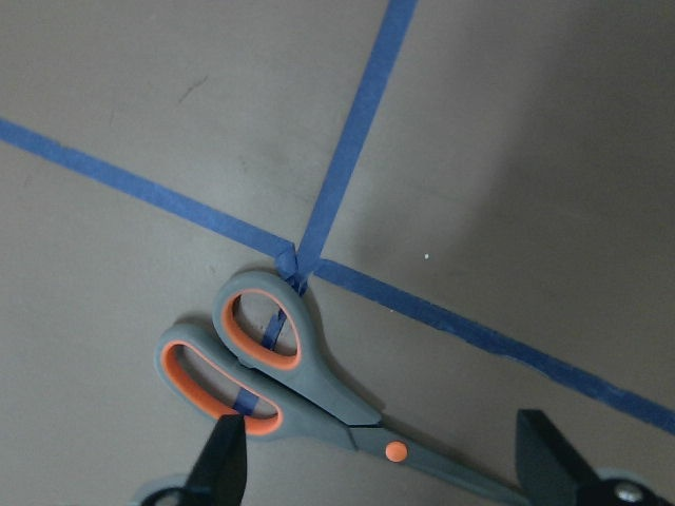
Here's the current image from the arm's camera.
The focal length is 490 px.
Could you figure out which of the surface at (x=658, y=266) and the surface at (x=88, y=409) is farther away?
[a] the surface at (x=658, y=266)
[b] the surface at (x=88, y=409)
b
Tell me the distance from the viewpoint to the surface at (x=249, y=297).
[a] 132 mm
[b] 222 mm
b
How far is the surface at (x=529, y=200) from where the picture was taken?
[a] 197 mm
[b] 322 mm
a
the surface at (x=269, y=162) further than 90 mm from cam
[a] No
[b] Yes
b
